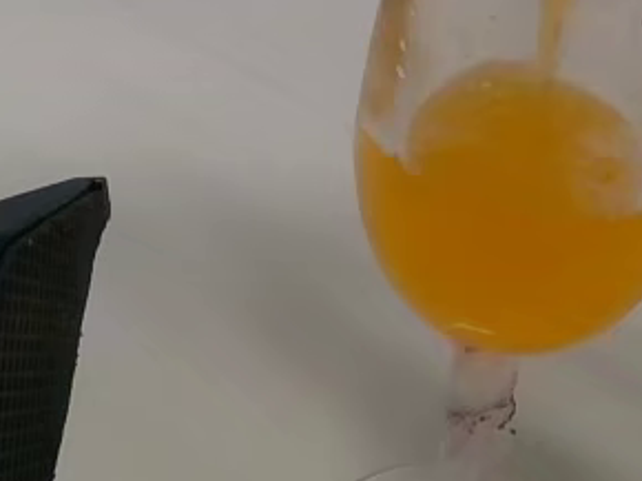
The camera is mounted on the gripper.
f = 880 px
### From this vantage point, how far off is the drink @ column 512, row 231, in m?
Approximately 0.167 metres.

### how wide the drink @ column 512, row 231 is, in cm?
My estimate is 6.0 centimetres.

